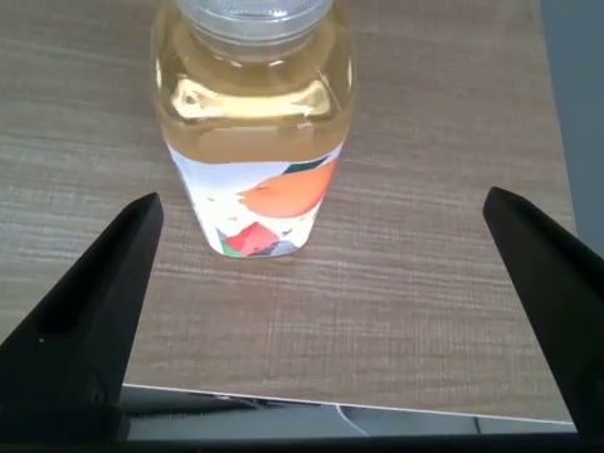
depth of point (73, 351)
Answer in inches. 2.8 in
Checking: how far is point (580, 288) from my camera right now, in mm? 85 mm
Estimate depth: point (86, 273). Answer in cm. 9.0 cm
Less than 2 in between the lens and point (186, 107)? No
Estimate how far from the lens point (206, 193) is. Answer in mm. 161 mm
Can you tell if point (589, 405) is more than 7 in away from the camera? No
